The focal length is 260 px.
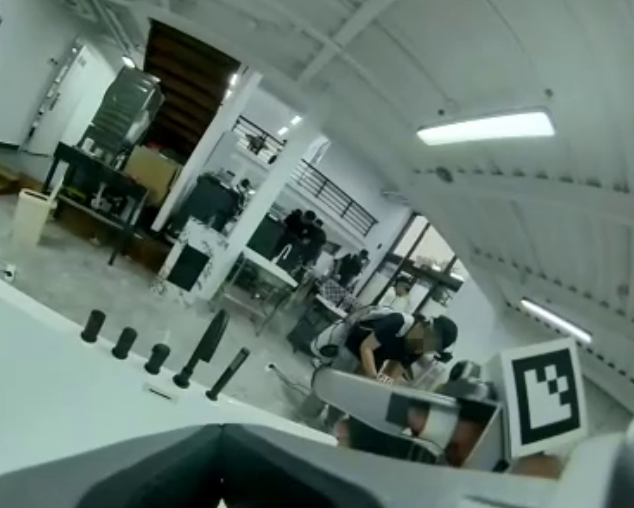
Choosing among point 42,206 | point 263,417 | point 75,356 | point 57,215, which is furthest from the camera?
point 57,215

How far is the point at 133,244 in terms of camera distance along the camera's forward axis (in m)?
2.628

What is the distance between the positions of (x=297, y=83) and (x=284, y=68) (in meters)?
0.227

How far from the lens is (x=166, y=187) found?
2.709m

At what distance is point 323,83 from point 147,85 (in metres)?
2.022

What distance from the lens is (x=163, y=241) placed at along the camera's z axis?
2.884 m

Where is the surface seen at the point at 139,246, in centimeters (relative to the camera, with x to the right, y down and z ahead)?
(-207.7, -17.2, 265.9)

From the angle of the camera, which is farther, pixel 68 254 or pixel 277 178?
pixel 277 178

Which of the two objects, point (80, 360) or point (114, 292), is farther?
point (114, 292)

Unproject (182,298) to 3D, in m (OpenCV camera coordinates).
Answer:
(-1.425, 0.448, 2.523)

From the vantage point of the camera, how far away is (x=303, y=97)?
305.1cm

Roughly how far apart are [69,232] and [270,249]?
8.177ft

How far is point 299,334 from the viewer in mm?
3627

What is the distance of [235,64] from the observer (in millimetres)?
3033

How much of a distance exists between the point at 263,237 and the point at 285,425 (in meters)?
2.779

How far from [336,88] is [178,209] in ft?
7.791

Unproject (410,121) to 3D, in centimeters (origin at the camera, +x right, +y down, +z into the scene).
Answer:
(102.2, -137.9, 283.2)

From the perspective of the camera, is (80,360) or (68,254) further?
(68,254)

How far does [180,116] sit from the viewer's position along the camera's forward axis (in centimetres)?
376.2

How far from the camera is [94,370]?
47.9 cm

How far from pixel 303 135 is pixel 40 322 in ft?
10.638

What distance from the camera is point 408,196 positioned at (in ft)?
13.539

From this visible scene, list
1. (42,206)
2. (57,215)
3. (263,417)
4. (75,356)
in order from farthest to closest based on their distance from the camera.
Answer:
(57,215) → (42,206) → (263,417) → (75,356)
